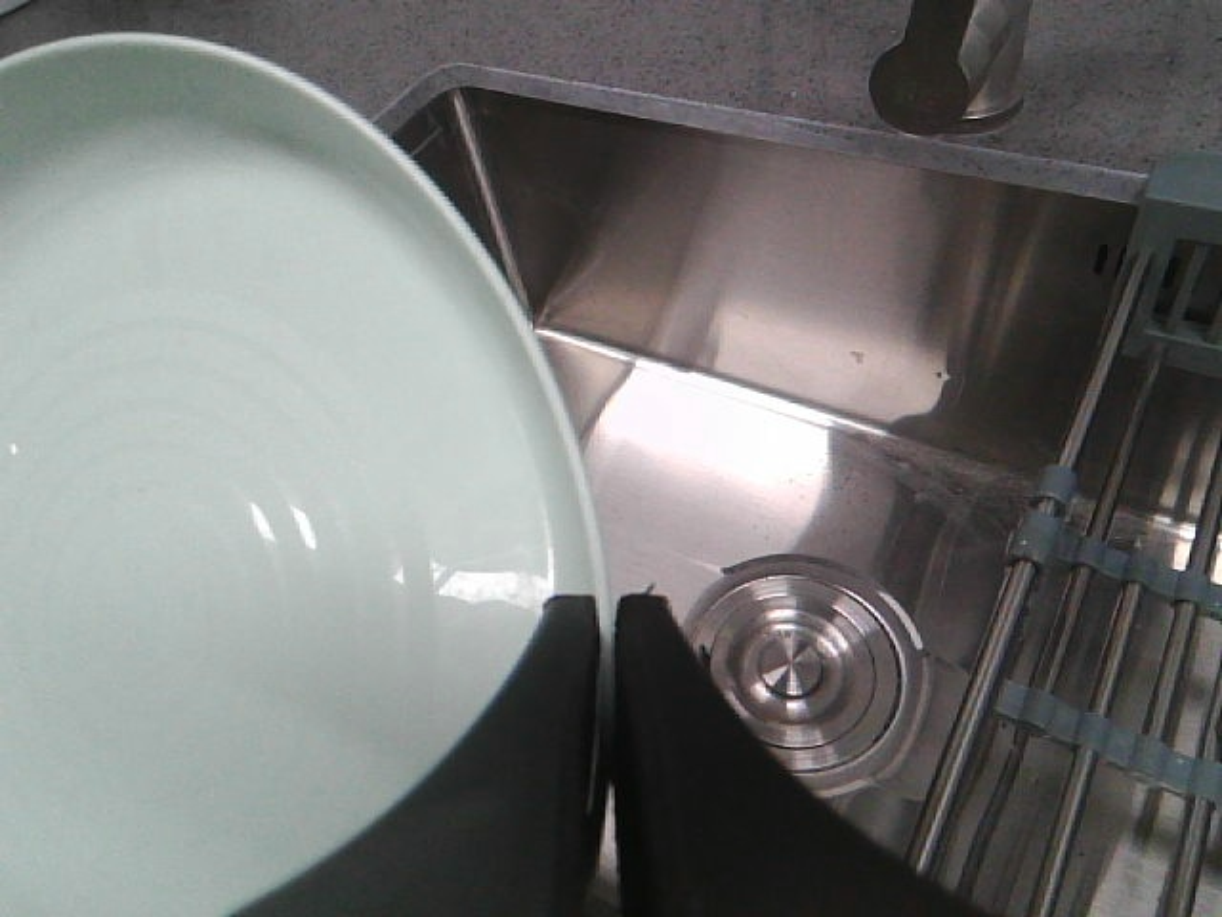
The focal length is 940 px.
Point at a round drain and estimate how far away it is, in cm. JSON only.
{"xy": [802, 661], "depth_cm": 50.9}
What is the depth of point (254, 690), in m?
0.15
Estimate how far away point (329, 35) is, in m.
0.62
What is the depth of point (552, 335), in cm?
69.0
